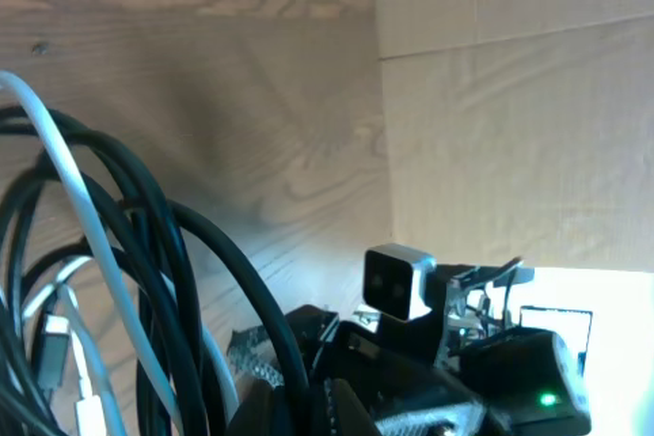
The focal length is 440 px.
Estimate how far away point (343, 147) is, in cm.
67.8
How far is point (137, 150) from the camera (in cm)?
33.1
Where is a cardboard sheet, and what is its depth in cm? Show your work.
Pixel: (559, 129)
Edges: (556, 33), (556, 265)
Size in the image = 265 - 33 = 232 px
Physical size ≈ 38.7 cm
Distance = focal length · physical size / size in the image = 440 · 38.7 / 232 = 73.4 cm
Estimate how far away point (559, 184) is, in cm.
74.1
